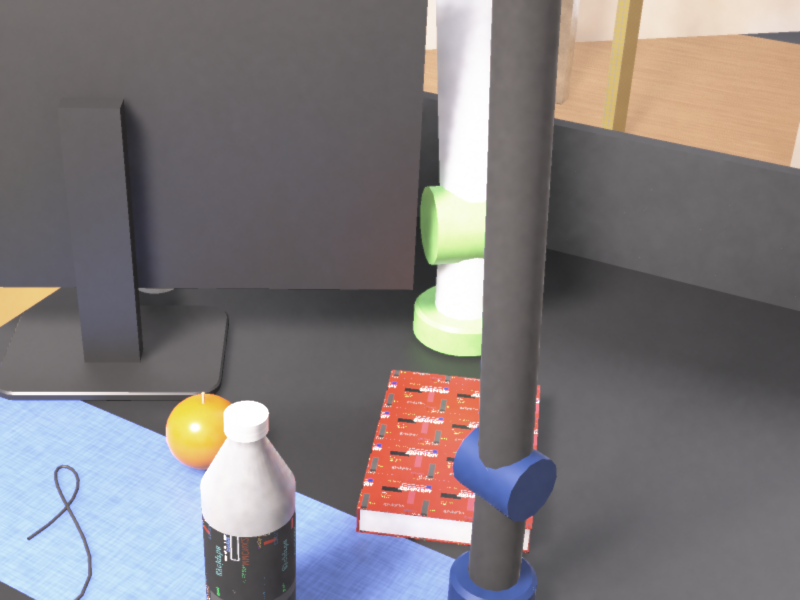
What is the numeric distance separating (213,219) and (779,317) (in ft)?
2.122

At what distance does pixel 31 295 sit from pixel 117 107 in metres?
1.157

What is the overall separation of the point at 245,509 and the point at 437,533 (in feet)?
0.784

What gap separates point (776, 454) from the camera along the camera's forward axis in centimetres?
114.0

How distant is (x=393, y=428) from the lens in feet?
3.632

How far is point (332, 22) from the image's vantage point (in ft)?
3.534

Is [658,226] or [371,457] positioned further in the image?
[658,226]

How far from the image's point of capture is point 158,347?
1239 mm

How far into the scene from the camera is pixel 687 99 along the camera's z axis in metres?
4.352

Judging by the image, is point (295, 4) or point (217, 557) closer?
point (217, 557)

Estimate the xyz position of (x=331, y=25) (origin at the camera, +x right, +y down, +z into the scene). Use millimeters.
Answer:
(-61, -245, 1079)

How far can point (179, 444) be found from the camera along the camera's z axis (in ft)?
3.458

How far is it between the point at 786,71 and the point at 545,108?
4.264 metres

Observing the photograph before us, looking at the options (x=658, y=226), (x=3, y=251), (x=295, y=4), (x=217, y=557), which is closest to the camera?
(x=217, y=557)

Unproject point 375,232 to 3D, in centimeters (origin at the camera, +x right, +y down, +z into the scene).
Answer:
(-2.4, -6.6, 118.5)

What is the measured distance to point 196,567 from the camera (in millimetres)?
976

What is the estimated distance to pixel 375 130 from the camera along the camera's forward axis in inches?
44.54

